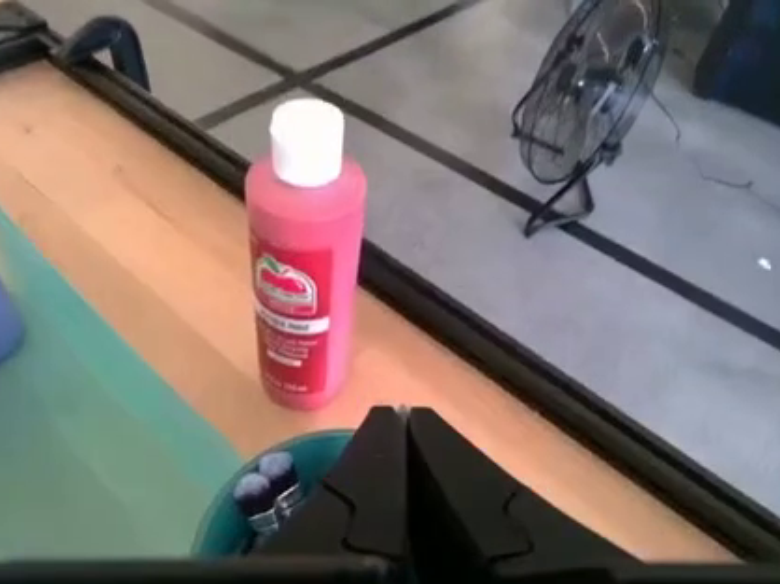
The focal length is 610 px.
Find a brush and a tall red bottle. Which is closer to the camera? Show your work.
Brush: pixel (275, 465), depth ≈ 17.7 cm
Tall red bottle: pixel (305, 183), depth ≈ 23.1 cm
Compare the depths: 17.7 < 23.1
Closer: brush
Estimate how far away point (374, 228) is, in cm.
172.0
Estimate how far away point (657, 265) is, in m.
1.699
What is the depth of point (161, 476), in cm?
30.2
